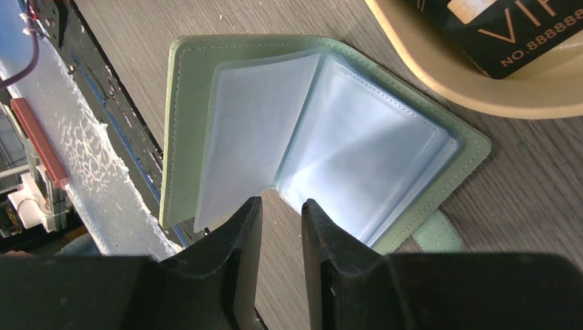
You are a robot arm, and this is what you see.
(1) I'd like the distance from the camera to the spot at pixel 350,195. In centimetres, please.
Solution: Estimated at 16.5 centimetres.
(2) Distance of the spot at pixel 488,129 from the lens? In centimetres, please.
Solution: Roughly 12.3 centimetres from the viewpoint.
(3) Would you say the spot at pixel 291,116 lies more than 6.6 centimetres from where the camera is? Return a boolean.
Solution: true
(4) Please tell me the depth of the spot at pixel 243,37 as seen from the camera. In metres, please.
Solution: Looks like 0.114 metres.
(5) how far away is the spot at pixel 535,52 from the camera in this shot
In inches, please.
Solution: I'd estimate 3.5 inches.
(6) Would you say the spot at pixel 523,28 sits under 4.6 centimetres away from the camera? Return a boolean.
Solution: false
